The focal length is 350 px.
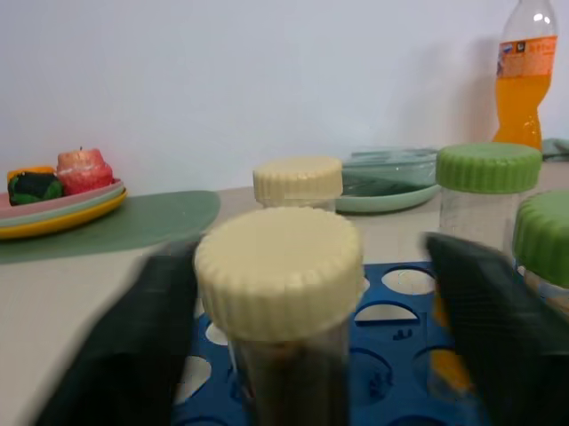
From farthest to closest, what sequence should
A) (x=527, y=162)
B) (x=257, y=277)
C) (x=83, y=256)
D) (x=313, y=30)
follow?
(x=313, y=30)
(x=83, y=256)
(x=527, y=162)
(x=257, y=277)

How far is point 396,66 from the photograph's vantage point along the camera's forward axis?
0.520 m

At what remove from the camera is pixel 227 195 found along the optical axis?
1.782ft

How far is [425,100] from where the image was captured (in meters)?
0.535

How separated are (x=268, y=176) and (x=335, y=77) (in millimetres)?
449

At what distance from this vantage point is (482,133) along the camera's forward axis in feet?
1.798

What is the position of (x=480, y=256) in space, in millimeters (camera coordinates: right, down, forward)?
(45, 10, 80)

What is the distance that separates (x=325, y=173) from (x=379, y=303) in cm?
7.3

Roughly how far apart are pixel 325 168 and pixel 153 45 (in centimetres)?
48.7

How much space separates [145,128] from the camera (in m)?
0.544

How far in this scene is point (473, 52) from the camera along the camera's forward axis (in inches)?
20.12

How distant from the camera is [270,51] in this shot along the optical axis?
0.513 meters

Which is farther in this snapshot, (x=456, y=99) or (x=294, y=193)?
(x=456, y=99)

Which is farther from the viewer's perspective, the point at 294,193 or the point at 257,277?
the point at 294,193

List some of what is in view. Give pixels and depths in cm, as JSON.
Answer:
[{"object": "cream-capped tube", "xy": [280, 276], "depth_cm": 6.4}]

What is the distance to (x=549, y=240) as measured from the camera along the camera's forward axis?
0.069 m

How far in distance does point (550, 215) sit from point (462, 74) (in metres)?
0.538
